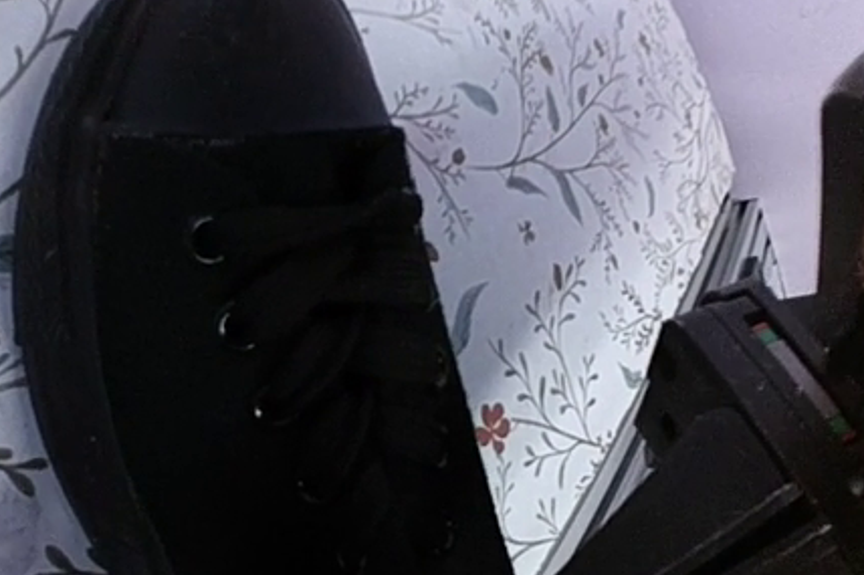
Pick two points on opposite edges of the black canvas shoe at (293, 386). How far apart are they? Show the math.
Real size ≈ 8.0 cm
Edges: (46, 447), (448, 348)
Apparent size = √((448 − 46)² + (447 − 348)²) = 414 px
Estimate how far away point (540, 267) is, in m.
0.263
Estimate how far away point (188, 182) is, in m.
0.112
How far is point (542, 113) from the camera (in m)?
0.288
